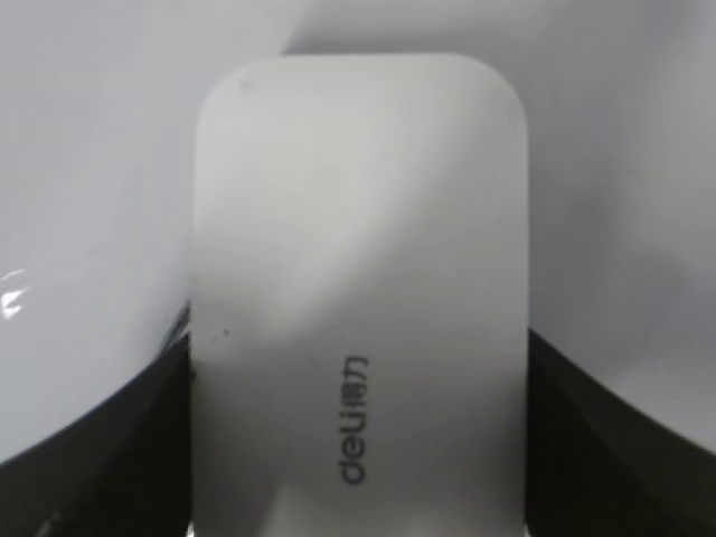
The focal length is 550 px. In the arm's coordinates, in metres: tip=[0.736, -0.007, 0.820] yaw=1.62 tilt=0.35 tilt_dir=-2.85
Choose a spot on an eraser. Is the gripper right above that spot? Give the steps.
Eraser: pixel (358, 281)
Spot straight below the gripper: (355, 363)
Gap right in the picture: about 0.002 m
Gap up in the picture: about 0.021 m
Picture right, in the arm's axes = (cos(yaw), sin(yaw)) = (cos(1.62), sin(1.62)) = (-0.049, 0.999)
Picture up, in the arm's axes = (-sin(yaw), cos(yaw)) = (-0.999, -0.049)
Move = gap right * picture right + gap up * picture up = 0.002 * (-0.049, 0.999) + 0.021 * (-0.999, -0.049) = (-0.021, 0.001) m
Target = tip + move = (0.736, -0.007) + (-0.021, 0.001) = (0.715, -0.006) m
Length of the move = sqrt((-0.021)^2 + 0.001^2) = 0.021 m
Lined up (within 0.02 m)? 0.021 >= 0.02, so no
